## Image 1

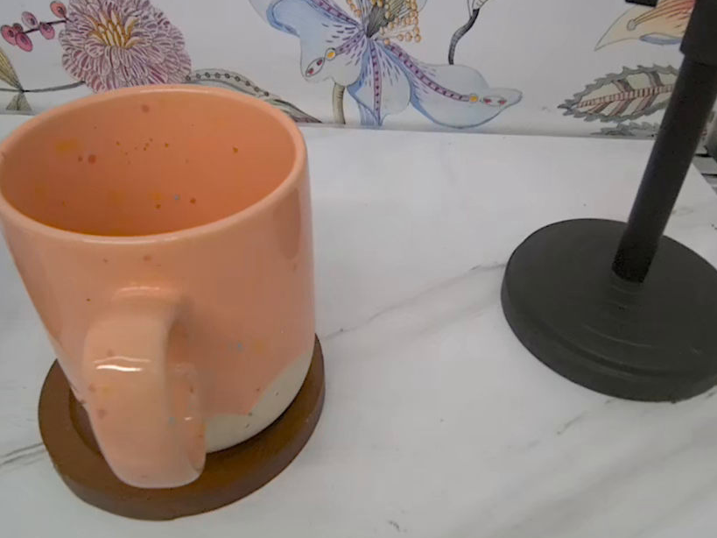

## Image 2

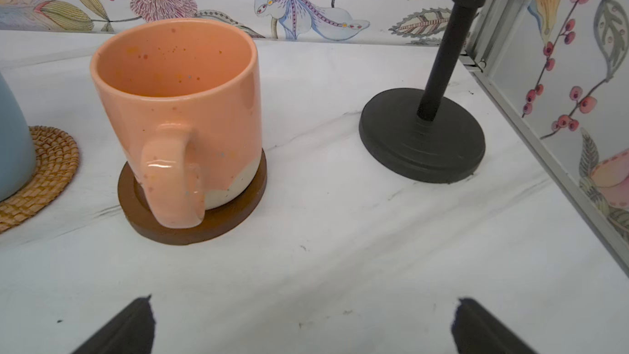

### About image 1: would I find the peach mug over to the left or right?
left

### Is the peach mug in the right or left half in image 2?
left

